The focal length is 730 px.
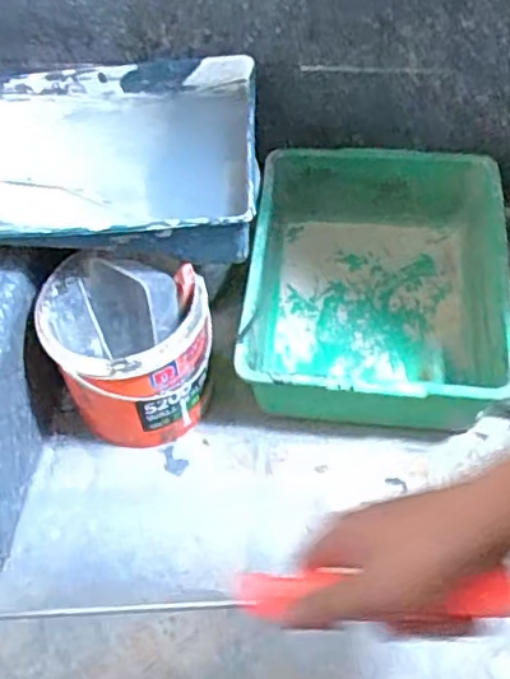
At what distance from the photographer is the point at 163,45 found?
937mm

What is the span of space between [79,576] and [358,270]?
557 millimetres

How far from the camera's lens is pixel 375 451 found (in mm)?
879

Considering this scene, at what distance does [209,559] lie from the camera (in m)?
0.816

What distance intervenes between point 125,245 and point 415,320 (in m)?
0.425

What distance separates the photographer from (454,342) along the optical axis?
38.15 inches

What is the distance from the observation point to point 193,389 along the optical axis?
0.844 metres

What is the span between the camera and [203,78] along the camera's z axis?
906 mm

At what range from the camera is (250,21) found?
910mm

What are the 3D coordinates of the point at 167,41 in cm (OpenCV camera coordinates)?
(-11.1, -37.8, 93.1)

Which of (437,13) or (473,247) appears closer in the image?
(437,13)

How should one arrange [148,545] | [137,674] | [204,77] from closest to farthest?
[137,674]
[148,545]
[204,77]

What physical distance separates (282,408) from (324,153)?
369 mm

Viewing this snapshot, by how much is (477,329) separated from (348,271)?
0.197 meters

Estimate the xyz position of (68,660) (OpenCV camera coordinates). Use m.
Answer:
(-0.192, 0.330, 0.736)

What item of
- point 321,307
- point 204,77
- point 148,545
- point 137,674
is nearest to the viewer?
point 137,674

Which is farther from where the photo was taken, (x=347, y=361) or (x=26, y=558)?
(x=347, y=361)

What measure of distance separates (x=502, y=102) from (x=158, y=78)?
0.445 metres

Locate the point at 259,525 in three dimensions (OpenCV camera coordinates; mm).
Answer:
(5, 214, 839)

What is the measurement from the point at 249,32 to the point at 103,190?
0.287 metres

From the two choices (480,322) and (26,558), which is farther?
(480,322)

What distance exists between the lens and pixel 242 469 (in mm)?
873

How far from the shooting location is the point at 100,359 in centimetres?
74.5
